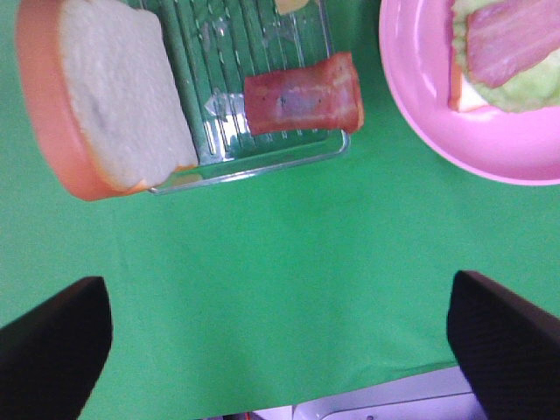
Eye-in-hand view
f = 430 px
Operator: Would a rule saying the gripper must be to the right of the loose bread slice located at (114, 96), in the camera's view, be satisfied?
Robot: yes
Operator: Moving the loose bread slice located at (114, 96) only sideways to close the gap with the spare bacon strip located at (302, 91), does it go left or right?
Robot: right
